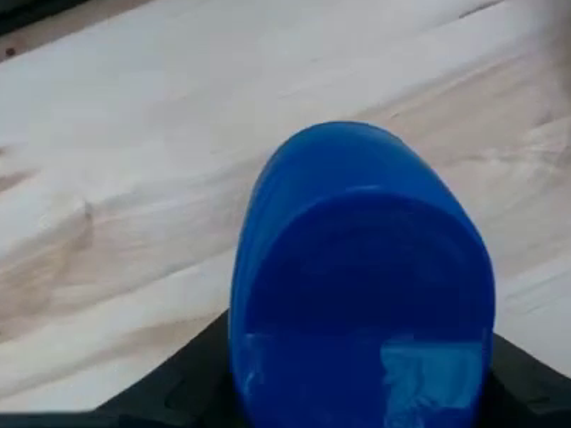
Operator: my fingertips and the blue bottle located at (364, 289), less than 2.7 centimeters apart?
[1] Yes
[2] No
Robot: 2
